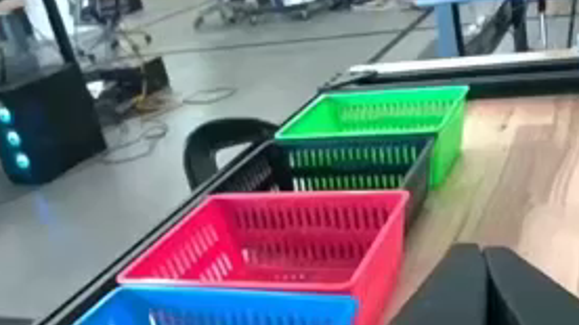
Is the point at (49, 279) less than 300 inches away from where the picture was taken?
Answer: Yes.
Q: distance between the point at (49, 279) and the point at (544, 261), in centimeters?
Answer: Estimated: 266.2 centimeters.
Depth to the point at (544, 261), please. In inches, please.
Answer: I'd say 17.3 inches.
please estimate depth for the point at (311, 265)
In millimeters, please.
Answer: Somewhere near 509 millimeters.
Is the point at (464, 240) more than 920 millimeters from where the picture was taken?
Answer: No.
